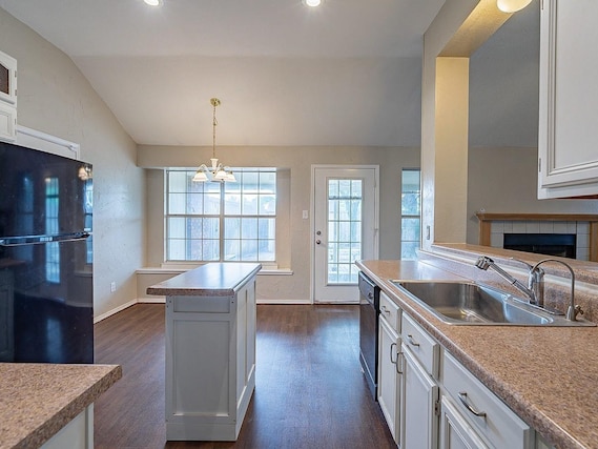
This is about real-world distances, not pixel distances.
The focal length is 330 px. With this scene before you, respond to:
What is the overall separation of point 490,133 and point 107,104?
15.7 ft

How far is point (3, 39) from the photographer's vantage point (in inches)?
104

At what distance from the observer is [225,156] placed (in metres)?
4.70

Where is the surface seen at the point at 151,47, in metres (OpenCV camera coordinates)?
(-1.38, -1.66, 3.15)

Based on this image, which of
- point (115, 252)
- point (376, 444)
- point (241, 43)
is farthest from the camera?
point (115, 252)

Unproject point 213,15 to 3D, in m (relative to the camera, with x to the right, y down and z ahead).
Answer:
(-0.68, -1.69, 2.69)

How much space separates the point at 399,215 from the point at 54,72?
418 centimetres

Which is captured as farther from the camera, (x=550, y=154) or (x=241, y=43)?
(x=241, y=43)

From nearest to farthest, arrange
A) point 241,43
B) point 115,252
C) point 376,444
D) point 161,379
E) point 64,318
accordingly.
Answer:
1. point 376,444
2. point 64,318
3. point 161,379
4. point 241,43
5. point 115,252

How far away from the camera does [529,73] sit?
331 centimetres

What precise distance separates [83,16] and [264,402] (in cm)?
334

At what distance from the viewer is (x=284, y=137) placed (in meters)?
4.51

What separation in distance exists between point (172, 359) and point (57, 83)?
3.01 meters

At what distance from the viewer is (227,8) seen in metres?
2.62

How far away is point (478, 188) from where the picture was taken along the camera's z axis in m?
4.58

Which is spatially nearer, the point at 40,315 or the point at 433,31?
the point at 40,315

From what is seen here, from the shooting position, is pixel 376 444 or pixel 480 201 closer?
pixel 376 444

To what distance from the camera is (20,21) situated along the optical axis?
2791 millimetres

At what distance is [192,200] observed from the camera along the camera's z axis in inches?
201

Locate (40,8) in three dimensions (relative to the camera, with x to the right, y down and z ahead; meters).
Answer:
(-2.07, -1.73, 2.69)

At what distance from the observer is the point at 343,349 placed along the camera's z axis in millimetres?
3095

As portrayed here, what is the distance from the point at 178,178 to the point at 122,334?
2479mm

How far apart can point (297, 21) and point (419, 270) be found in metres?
2.22
